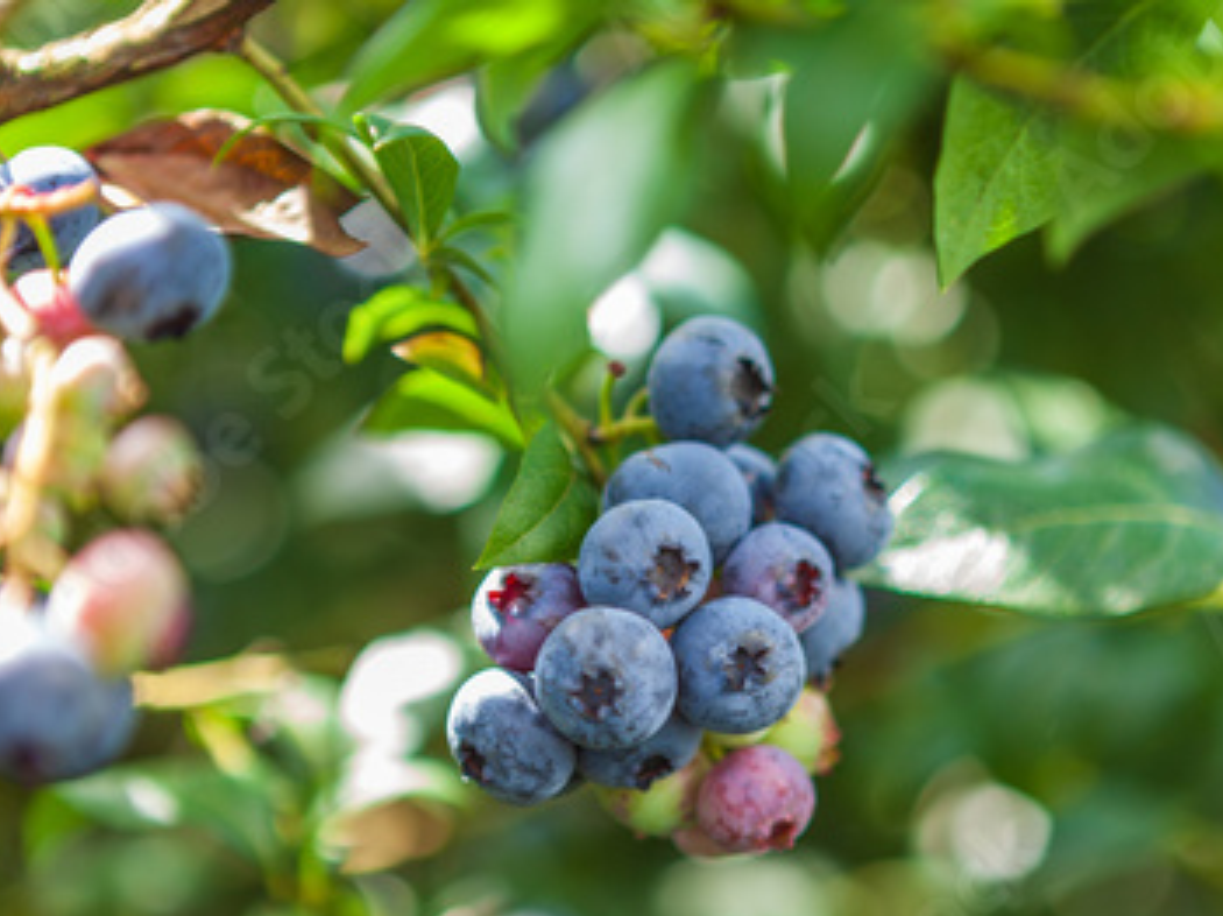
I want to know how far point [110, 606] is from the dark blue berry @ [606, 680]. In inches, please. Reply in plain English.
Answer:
It comes to 1.7 inches.
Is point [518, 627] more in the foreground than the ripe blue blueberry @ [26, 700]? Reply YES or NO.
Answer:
NO
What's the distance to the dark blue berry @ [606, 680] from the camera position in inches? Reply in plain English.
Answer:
The depth is 7.6 inches.
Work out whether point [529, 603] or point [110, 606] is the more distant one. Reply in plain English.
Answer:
Point [529, 603] is farther.
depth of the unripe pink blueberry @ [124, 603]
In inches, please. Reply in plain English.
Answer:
It's roughly 6.7 inches from the lens.
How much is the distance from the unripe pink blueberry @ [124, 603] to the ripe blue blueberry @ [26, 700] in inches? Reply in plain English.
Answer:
I get 0.4 inches.
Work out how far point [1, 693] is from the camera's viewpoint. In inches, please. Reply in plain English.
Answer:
Maybe 6.6 inches.
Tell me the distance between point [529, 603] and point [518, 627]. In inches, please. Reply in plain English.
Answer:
Somewhere around 0.1 inches.
